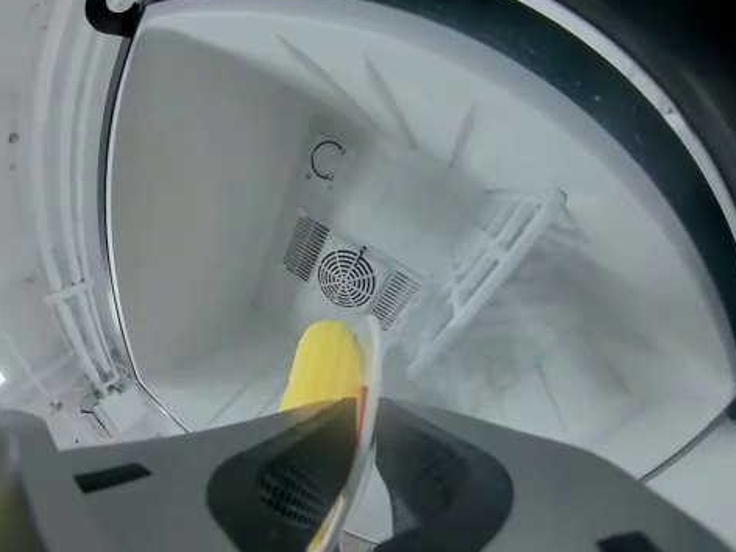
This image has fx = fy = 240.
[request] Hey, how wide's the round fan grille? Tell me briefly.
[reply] That'd be about 3.1 in.
